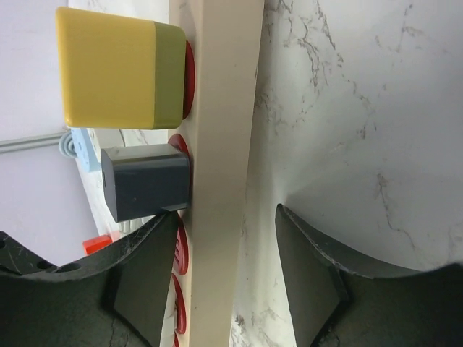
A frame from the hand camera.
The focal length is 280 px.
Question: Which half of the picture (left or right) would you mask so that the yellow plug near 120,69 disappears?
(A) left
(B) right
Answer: A

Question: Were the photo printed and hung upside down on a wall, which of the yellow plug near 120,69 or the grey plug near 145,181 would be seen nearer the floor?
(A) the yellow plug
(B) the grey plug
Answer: A

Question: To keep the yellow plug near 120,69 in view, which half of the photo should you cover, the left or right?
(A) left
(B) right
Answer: B

